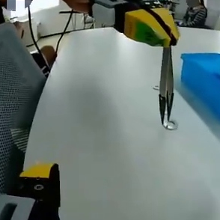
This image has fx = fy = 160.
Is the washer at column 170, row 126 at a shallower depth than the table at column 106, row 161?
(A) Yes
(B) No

(B) No

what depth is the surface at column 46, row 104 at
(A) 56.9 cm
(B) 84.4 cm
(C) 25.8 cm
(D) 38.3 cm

(C) 25.8 cm

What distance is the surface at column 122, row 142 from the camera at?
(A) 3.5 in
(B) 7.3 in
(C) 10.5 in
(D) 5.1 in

(B) 7.3 in

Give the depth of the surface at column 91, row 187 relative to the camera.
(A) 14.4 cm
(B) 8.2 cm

(A) 14.4 cm

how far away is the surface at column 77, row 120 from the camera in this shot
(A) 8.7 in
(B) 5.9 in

(A) 8.7 in

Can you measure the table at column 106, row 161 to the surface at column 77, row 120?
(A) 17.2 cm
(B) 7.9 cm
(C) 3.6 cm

(B) 7.9 cm

